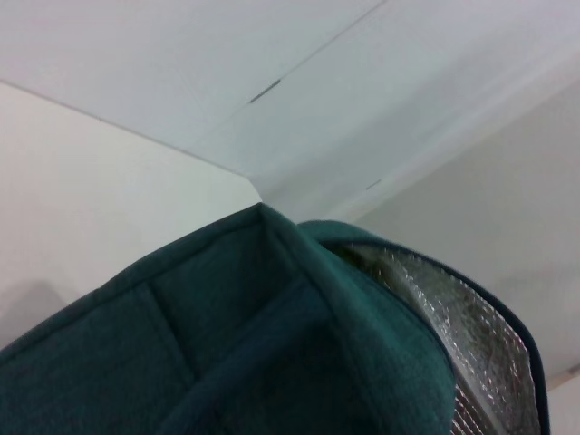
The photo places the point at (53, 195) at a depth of 39.2 centimetres.
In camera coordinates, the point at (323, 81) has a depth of 67.1 centimetres.
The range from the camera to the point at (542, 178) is 146.3 centimetres.
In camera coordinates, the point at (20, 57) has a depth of 40.1 centimetres.
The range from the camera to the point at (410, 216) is 154.1 centimetres.
